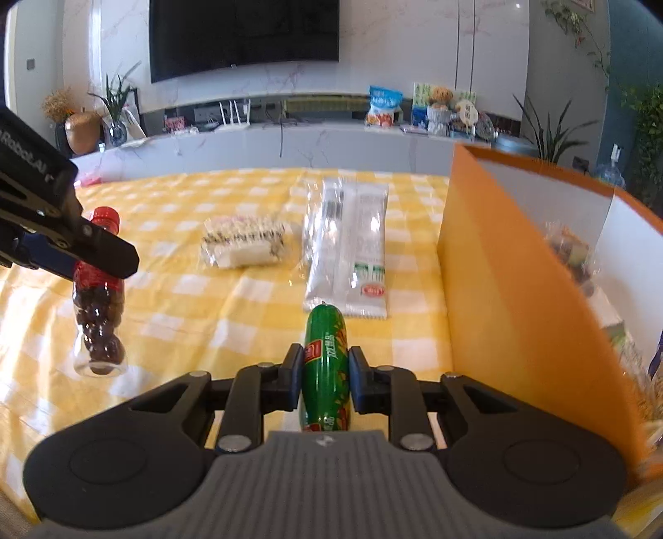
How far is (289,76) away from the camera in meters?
1.610

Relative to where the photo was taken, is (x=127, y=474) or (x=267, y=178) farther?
(x=267, y=178)

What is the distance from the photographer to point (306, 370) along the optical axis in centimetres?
11.6

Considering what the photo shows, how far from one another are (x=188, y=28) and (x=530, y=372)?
2.238 metres

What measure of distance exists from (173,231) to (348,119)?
1.723 m

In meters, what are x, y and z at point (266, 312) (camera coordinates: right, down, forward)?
(-0.049, 0.026, 0.249)

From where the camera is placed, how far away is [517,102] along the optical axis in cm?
148.9

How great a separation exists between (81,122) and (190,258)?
8.111ft

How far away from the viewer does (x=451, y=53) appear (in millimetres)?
1410

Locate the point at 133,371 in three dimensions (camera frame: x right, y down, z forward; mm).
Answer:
(-143, 68, 192)

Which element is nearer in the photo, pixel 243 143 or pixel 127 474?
pixel 127 474

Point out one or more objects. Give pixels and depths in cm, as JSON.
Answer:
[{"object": "orange box", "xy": [517, 290], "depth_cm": 11.6}, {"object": "green sausage stick", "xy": [325, 365], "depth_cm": 11.5}, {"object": "marble counter", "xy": [289, 140], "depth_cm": 161.4}]

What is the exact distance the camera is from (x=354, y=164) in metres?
1.667

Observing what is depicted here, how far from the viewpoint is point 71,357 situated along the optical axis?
19.2 centimetres

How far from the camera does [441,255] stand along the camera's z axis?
0.302m

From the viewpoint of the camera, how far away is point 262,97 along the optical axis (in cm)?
169.7

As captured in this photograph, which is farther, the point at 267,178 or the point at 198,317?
the point at 267,178

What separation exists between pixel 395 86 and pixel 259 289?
6.003 feet
